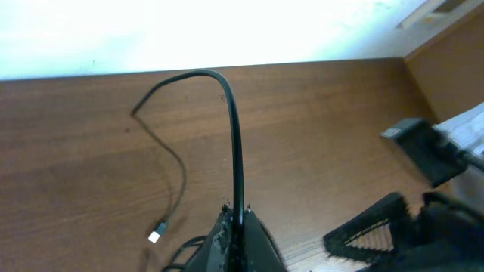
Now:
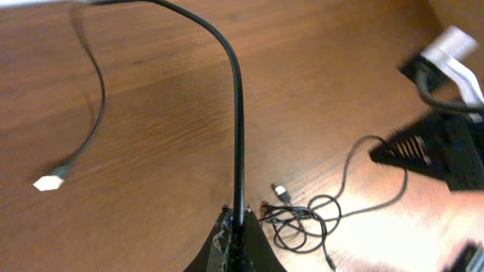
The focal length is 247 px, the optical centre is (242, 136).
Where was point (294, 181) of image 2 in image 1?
hidden
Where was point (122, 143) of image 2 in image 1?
[89, 204]
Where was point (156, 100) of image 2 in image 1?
[130, 166]
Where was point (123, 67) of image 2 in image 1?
[107, 135]
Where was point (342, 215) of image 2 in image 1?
out of view
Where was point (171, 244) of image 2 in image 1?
out of view
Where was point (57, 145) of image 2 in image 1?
[29, 200]
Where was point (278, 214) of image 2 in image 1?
out of view
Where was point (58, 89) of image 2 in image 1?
[46, 150]
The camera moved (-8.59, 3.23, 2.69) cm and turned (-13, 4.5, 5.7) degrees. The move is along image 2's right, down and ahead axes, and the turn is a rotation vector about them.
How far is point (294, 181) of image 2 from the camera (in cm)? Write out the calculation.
In image 1: hidden, so can't triangulate
Estimated depth ~ 42.2 cm
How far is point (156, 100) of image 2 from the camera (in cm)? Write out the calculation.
In image 1: (130, 166)
Lens distortion: small
With the camera's turn undone = (130, 166) rotated by (13, -4.5, -5.7) degrees = (107, 122)
Parallax in x = 107 - 156 = -49 px
Pixels from centre = 107 - 242 = -135 px
Depth = (focal length * move right - pixels from centre * move ahead) / parallax = (247 * (-8.59) - (-135) * 2.69) / (-49) = (-2121.73 - (-363.15)) / (-49) = -1758.58 / (-49) = 35.9 cm
